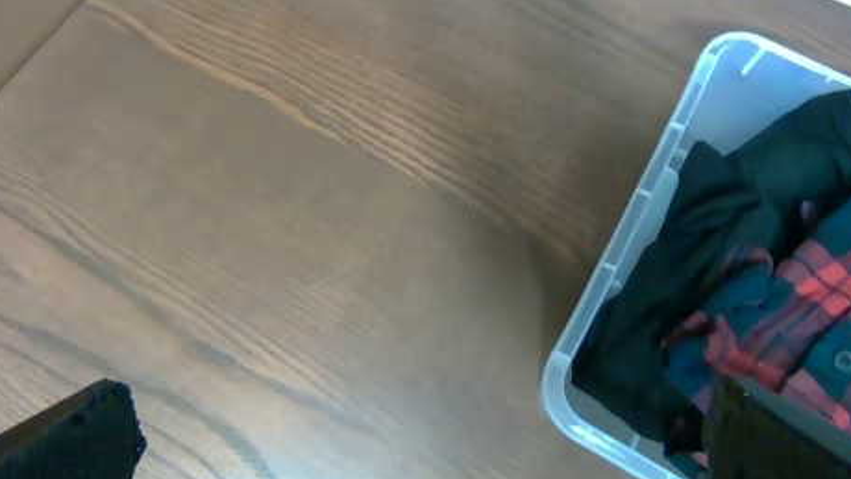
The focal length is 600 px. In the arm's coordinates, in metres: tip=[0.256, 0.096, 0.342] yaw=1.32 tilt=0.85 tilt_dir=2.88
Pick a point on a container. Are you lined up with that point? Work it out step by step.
Container: at (755, 78)
Where the gripper would land if lowered vertically: (400, 435)
Error right in the picture ≈ 0.228 m
Error up in the picture ≈ 0.216 m
Picture right, in the arm's axes = (cos(yaw), sin(yaw)) = (cos(1.32), sin(1.32)) = (0.248, 0.969)
Picture up, in the arm's axes = (-sin(yaw), cos(yaw)) = (-0.969, 0.248)
Move = error right × picture right + error up × picture up = 0.228 × (0.248, 0.969) + 0.216 × (-0.969, 0.248) = (-0.153, 0.274) m
Goal = tip + move = (0.256, 0.096) + (-0.153, 0.274) = (0.103, 0.370) m
Length of the move = √((-0.153)² + 0.274²) = 0.314 m
Lined up (within 0.02 m)? 0.314 ≥ 0.02, so no
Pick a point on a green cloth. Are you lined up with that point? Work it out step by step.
Green cloth: at (755, 195)
Where the gripper would land if lowered vertically: (400, 435)
Error right in the picture ≈ 0.208 m
Error up in the picture ≈ 0.132 m
Picture right, in the arm's axes = (cos(yaw), sin(yaw)) = (cos(1.32), sin(1.32)) = (0.248, 0.969)
Picture up, in the arm's axes = (-sin(yaw), cos(yaw)) = (-0.969, 0.248)
Move = error right × picture right + error up × picture up = 0.208 × (0.248, 0.969) + 0.132 × (-0.969, 0.248) = (-0.076, 0.234) m
Goal = tip + move = (0.256, 0.096) + (-0.076, 0.234) = (0.180, 0.330) m
Length of the move = √((-0.076)² + 0.234²) = 0.246 m
Lined up (within 0.02 m)? 0.246 ≥ 0.02, so no
